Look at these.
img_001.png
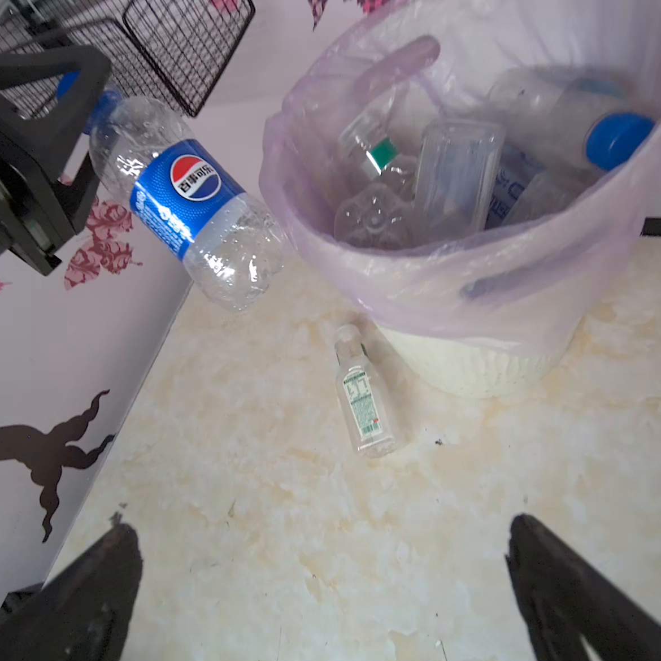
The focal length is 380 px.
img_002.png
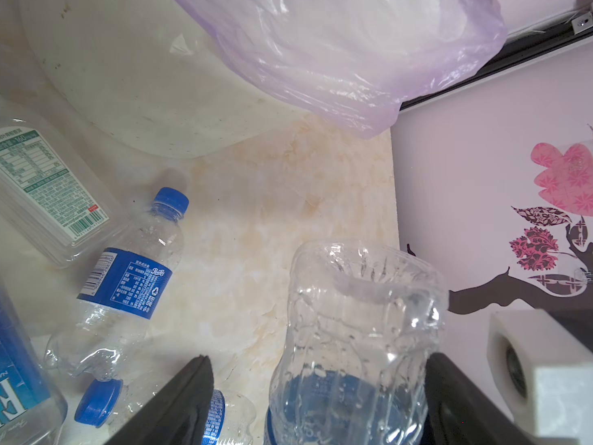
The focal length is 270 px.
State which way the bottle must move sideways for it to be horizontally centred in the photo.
right
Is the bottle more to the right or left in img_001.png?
left
